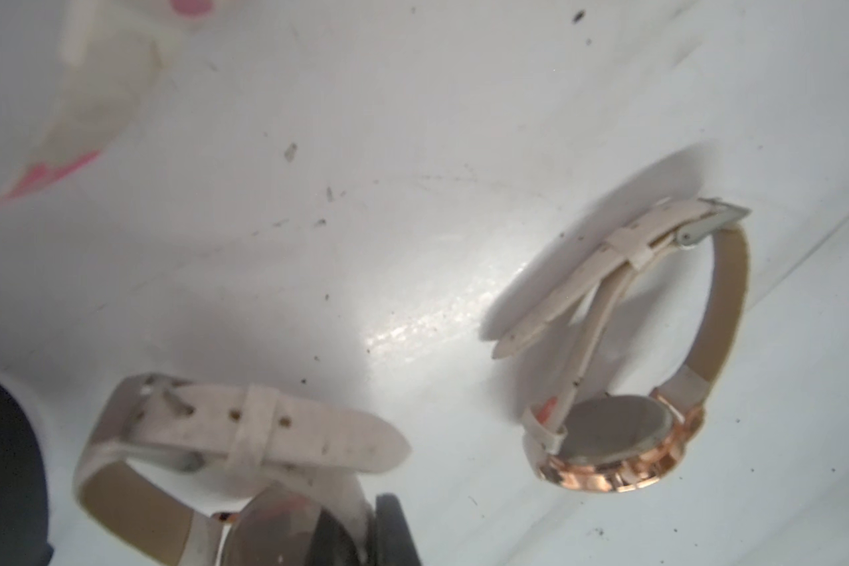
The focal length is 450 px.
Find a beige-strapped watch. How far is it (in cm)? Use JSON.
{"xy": [608, 442], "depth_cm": 10.0}
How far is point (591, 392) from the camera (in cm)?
11.6
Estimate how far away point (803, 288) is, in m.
0.11
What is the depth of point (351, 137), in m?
0.08
